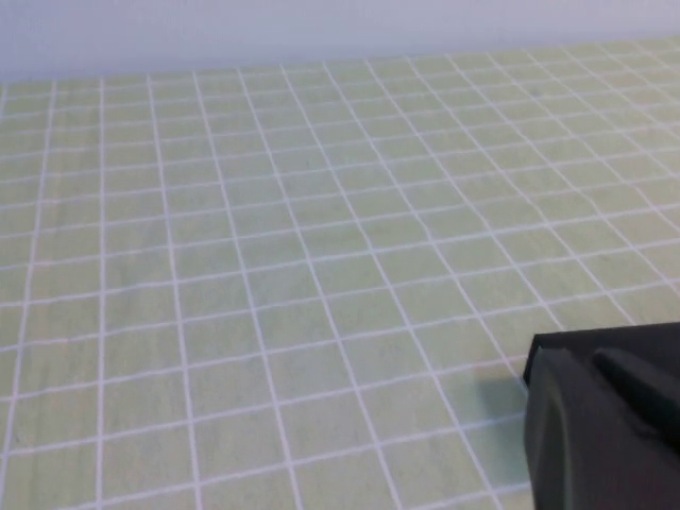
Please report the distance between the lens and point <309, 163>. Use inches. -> 22.7 in
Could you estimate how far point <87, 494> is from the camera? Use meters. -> 0.327 m
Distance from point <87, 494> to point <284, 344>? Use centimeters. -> 13.8 cm
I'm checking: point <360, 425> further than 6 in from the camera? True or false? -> True
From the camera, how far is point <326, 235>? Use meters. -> 0.493 m
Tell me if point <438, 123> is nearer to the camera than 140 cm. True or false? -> True
